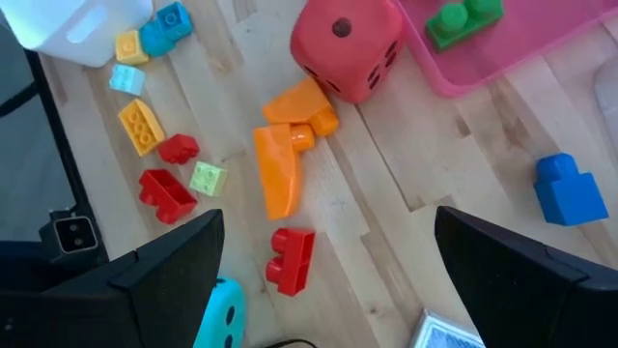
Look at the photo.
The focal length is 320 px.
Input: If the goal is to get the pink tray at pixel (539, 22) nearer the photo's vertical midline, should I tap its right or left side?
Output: Right.
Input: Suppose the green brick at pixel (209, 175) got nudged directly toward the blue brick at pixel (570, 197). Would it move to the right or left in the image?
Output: Right.
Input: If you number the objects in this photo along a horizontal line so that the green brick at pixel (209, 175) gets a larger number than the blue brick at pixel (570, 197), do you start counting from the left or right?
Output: Right.
